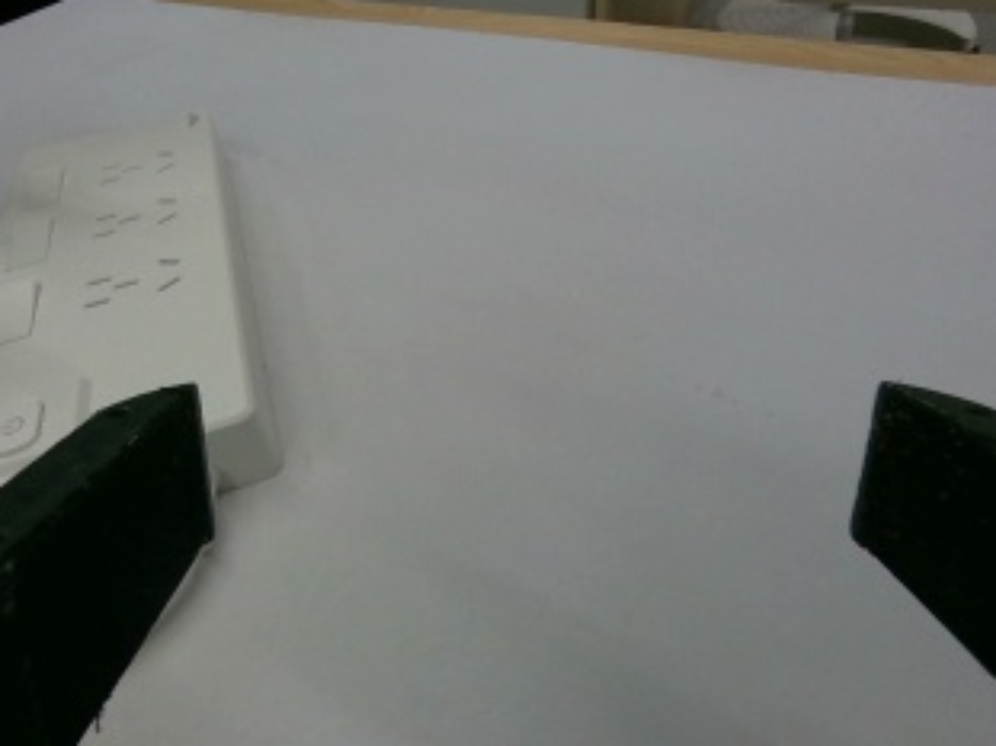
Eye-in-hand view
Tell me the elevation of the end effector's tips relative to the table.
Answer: The tips are 6.6cm up.
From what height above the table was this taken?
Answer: The camera is at 14.9cm.
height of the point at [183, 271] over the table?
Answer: Its height is 2.5cm.
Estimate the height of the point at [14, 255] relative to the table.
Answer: It's 2.5cm up.
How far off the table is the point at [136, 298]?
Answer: Its height is 2.5cm.
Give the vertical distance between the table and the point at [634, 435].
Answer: It's 0.0cm up.
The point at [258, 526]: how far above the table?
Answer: Its height is 0.0cm.
